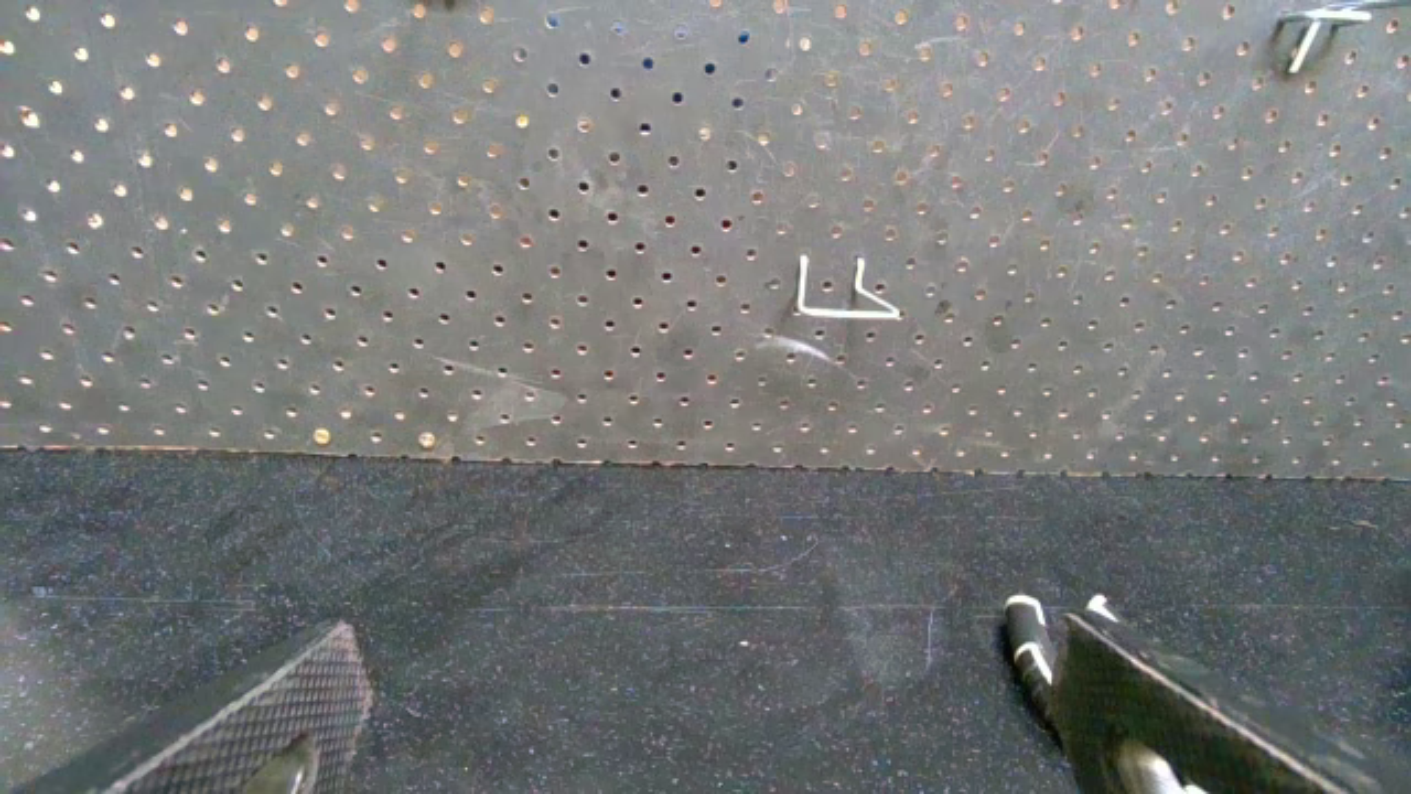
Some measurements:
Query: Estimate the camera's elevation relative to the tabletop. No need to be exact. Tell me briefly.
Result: The camera is at 229 mm.
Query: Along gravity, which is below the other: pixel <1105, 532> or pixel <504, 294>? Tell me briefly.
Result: Pixel <1105, 532> is lower.
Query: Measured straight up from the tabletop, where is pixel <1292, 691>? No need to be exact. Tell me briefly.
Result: It's 0 mm up.
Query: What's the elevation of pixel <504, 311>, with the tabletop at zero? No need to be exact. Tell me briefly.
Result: It's 83 mm up.
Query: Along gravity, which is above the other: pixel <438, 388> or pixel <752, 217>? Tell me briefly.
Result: Pixel <752, 217> is higher.
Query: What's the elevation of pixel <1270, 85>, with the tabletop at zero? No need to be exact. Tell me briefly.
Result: Its height is 206 mm.
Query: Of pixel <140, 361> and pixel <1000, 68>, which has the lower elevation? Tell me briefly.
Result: It's pixel <140, 361>.
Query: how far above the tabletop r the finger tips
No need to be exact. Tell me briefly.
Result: The tips are 149 mm up.
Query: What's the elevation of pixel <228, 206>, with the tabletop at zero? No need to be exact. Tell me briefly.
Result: Its height is 126 mm.
